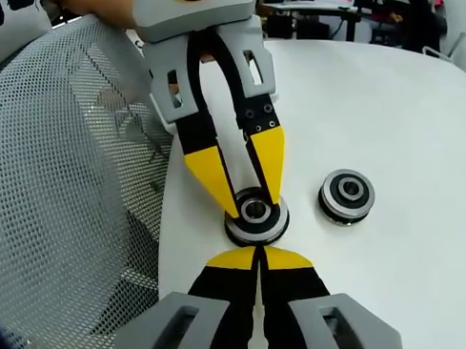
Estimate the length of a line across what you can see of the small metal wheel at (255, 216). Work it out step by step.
True span ≈ 4.2 cm
Edges: (225, 216), (289, 216)
Span in the image = 289 − 225 = 64 px
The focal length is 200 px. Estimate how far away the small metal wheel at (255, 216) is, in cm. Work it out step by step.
Depth = focal length × true span ÷ span in the image = 200 × 4.2 ÷ 64 = 13.1 cm
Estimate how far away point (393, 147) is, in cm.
18.9
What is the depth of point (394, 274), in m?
0.097
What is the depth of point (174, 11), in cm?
8.3
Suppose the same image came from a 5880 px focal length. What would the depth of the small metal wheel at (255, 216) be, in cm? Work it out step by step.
Depth = focal length × true span ÷ span in the image = 5880 × 4.2 ÷ 64 = 385.9 cm
